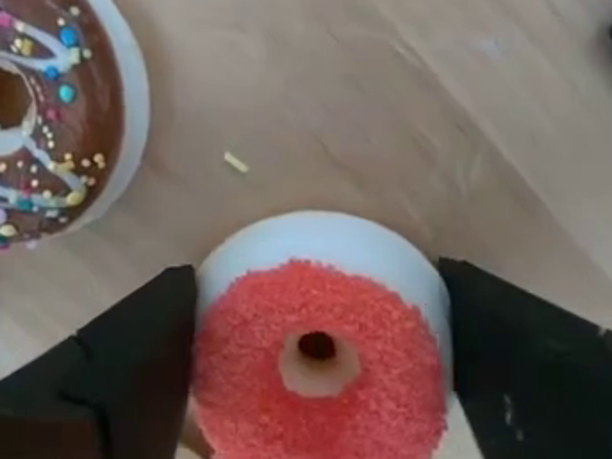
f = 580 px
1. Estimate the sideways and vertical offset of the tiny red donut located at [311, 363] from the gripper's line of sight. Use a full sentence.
Centering the claw on the tiny red donut located at [311, 363] means moving it 0.0 inches left and 0.3 inches down.
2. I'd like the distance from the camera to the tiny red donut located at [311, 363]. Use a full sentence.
From the look of it, the tiny red donut located at [311, 363] is 3.8 inches from the camera.
